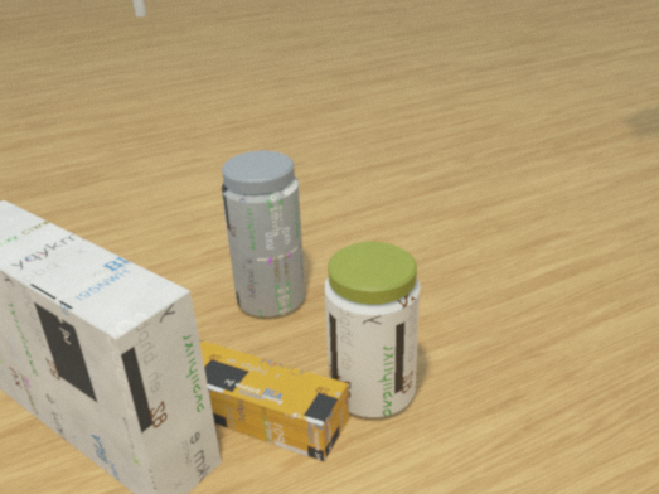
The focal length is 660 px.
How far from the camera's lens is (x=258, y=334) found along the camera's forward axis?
0.61m

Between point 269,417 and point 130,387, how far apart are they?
129mm

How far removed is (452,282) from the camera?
67.3cm

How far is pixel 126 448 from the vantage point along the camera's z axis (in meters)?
0.43

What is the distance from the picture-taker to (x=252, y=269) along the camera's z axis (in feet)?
1.97

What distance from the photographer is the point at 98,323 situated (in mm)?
379

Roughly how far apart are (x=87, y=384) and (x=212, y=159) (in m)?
0.57

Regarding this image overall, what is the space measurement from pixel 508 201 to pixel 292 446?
46.0cm

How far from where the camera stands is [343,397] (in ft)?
1.62

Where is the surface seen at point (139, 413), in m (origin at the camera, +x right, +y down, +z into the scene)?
(-0.116, 0.102, 0.400)

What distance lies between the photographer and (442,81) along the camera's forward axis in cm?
122.2

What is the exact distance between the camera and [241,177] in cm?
56.0

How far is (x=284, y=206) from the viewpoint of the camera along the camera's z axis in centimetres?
57.3

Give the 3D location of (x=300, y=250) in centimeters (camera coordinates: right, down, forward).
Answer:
(-2.7, 0.3, 61.6)

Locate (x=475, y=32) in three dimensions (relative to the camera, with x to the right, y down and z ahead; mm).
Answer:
(335, -492, 1514)
